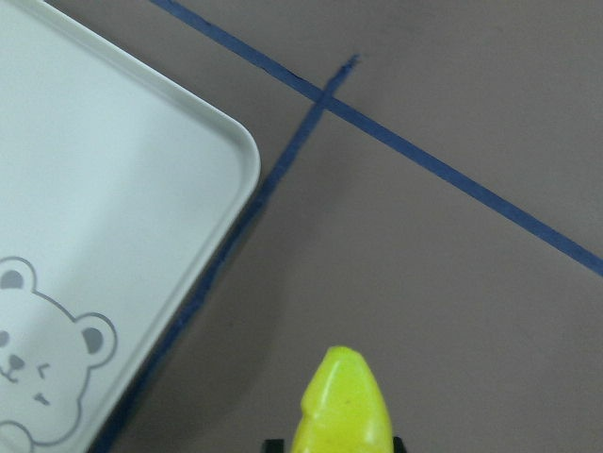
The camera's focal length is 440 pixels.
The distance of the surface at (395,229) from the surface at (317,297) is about 7.0 cm.
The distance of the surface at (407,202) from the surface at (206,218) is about 13.8 cm.
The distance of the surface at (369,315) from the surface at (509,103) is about 18.0 cm.
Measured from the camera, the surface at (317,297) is 29.5 cm away.
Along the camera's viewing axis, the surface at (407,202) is 30.3 cm out.
